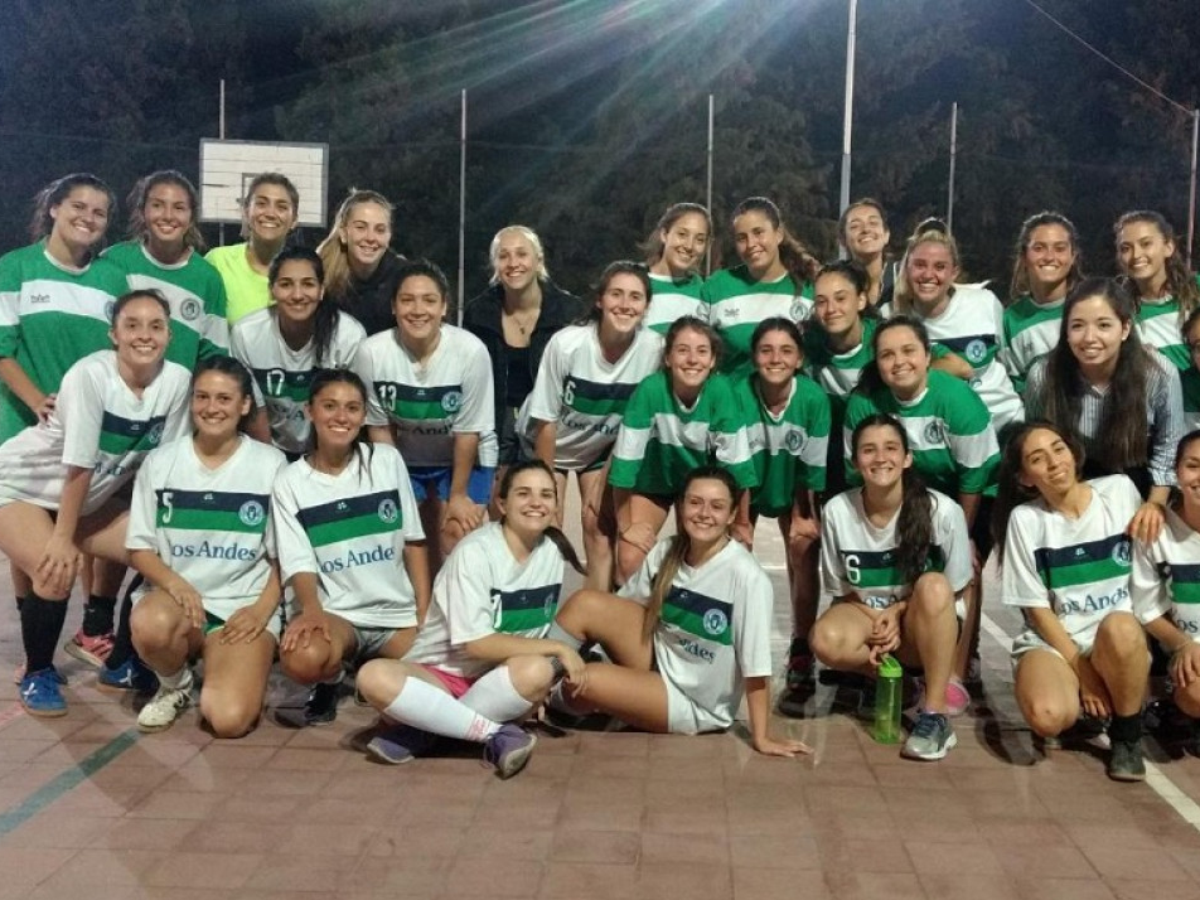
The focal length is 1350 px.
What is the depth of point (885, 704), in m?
4.461
